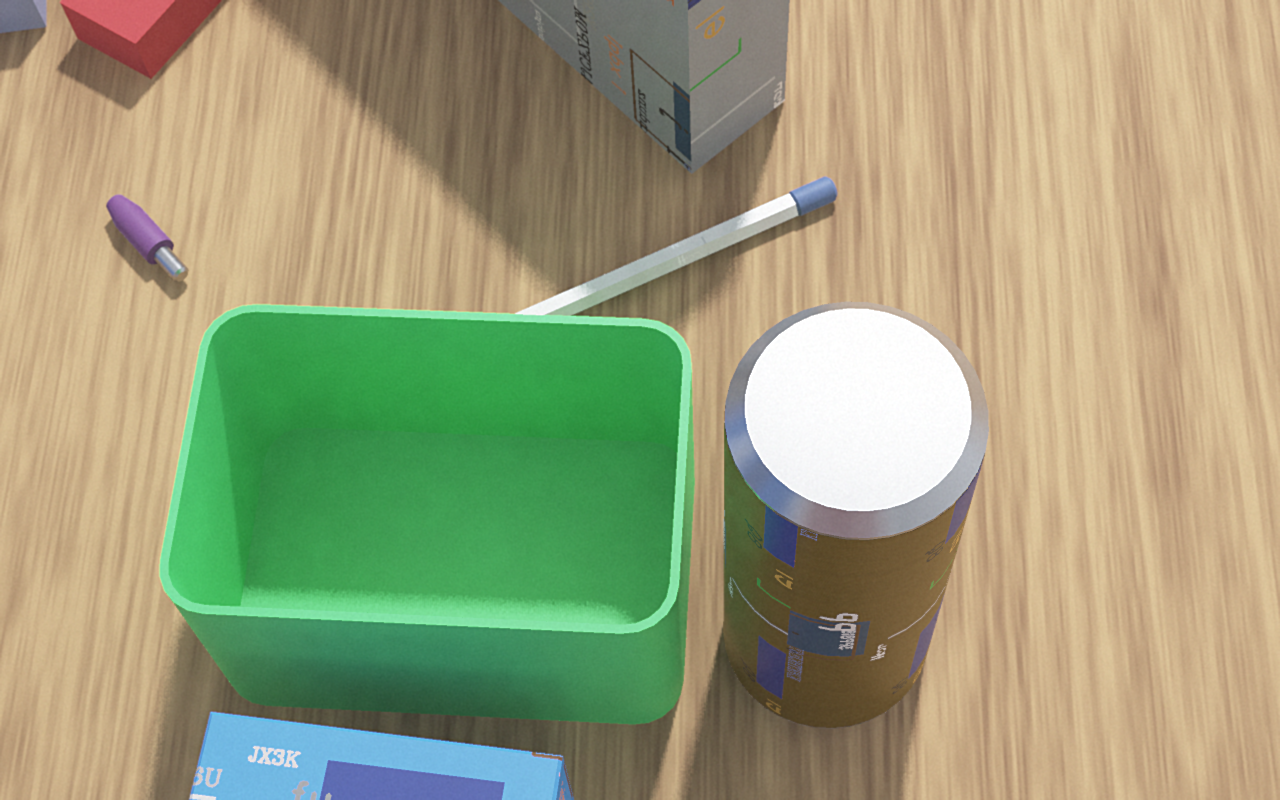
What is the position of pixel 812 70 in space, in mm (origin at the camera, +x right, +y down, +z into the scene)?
(52, -100, 587)

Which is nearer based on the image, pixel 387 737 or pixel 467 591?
pixel 387 737

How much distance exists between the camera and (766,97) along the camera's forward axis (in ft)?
1.874

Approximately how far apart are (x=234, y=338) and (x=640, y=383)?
0.103 m

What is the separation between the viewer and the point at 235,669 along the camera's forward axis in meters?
0.479

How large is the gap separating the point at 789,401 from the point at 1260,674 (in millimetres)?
183

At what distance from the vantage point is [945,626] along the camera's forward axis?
0.507m

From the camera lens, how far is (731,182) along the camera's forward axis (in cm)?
57.0

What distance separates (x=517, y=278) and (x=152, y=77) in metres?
0.136

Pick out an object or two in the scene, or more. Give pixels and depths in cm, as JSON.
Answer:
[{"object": "can", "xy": [844, 506], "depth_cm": 37.7}, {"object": "bin", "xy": [438, 511], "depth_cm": 52.3}]

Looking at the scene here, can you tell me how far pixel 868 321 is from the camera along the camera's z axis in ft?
1.298

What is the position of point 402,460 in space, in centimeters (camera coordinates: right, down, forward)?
(-6.5, 1.7, 53.0)

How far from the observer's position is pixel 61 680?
50.9cm

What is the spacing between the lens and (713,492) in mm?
526

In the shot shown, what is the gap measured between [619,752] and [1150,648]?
0.459 ft

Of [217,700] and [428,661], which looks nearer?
[428,661]

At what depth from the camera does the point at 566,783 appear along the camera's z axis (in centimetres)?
44.1
